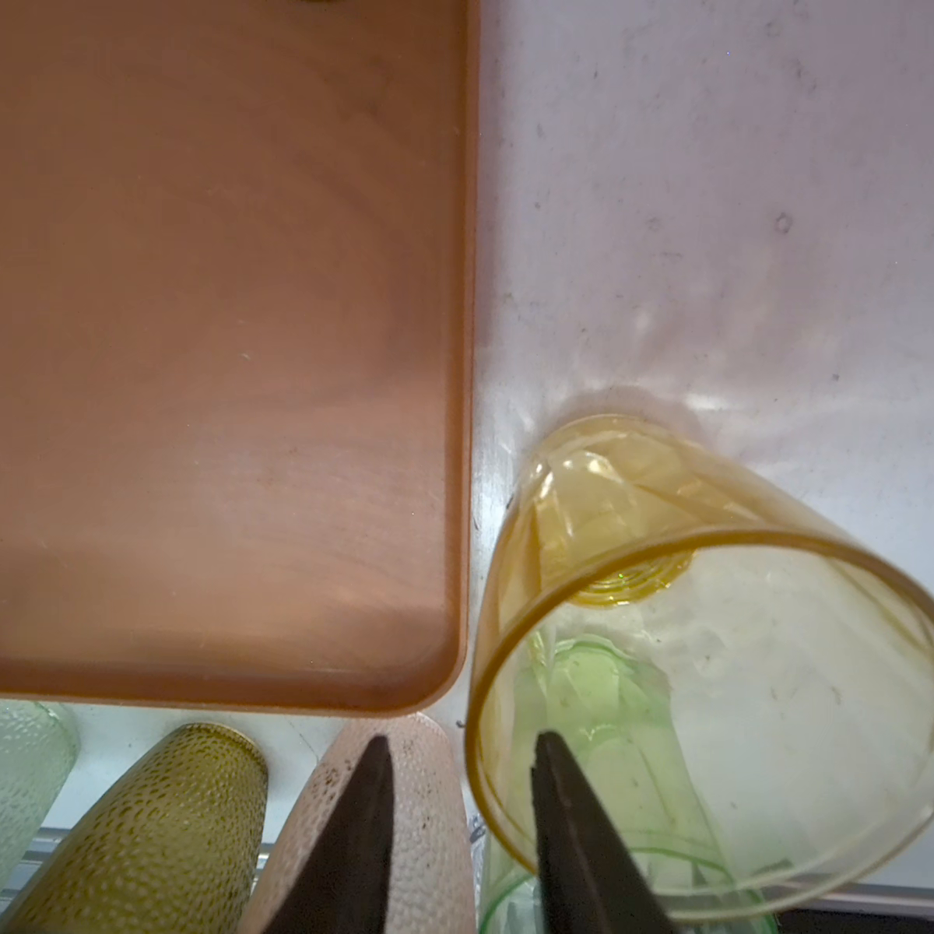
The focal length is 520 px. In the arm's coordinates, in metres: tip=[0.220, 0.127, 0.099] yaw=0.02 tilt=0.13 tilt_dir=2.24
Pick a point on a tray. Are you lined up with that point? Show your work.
Tray: at (104, 241)
Going straight down, the gripper lands at: (470, 531)
Error right in the picture ≈ -0.102 m
Error up in the picture ≈ 0.084 m
Picture right, in the arm's axes = (cos(yaw), sin(yaw)) = (cos(0.02), sin(0.02)) = (1.000, 0.020)
Picture up, in the arm's axes = (-sin(yaw), cos(yaw)) = (-0.020, 1.000)
Move = error right × picture right + error up × picture up = -0.102 × (1.000, 0.020) + 0.084 × (-0.020, 1.000) = (-0.104, 0.082) m
Target = tip + move = (0.220, 0.127) + (-0.104, 0.082) = (0.116, 0.209) m
Distance to move = √((-0.104)² + 0.082²) = 0.132 m
Lined up (within 0.02 m)? 0.132 ≥ 0.02, so no
